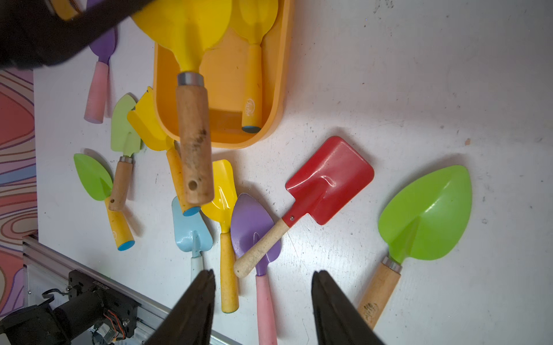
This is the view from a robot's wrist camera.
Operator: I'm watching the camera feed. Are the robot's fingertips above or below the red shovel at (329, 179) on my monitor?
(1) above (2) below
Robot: 2
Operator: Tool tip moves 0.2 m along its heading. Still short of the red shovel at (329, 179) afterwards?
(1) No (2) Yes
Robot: 1
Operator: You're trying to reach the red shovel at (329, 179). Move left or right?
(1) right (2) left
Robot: 1
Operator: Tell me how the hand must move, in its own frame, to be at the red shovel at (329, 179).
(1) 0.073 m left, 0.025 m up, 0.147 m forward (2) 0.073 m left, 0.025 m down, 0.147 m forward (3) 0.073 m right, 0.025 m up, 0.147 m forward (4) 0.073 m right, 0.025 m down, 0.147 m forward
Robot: 4
